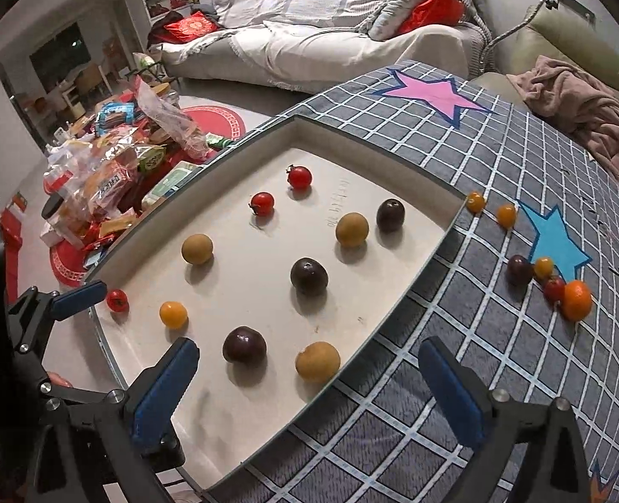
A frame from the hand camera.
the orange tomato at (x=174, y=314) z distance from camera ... 17.3 centimeters
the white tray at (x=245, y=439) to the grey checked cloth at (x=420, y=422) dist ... 11.8 centimeters
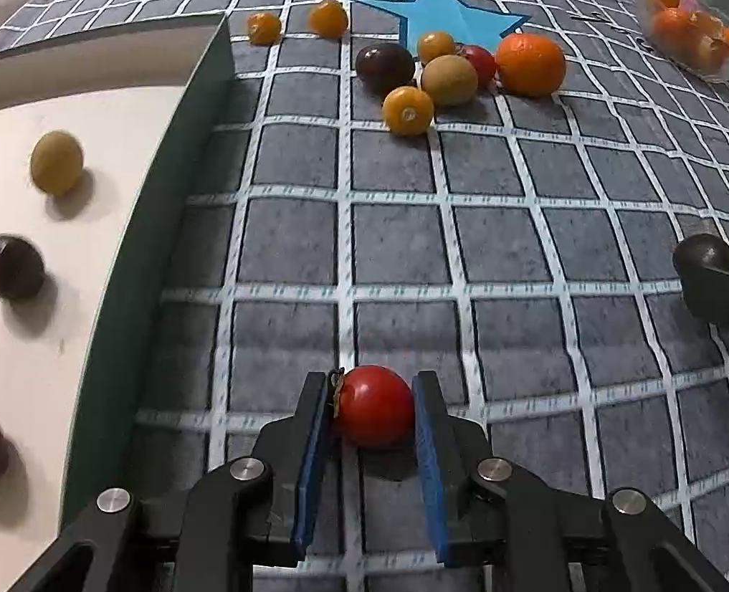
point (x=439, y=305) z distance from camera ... 14.7 centimeters
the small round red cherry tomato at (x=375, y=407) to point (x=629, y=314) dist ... 10.9 centimeters
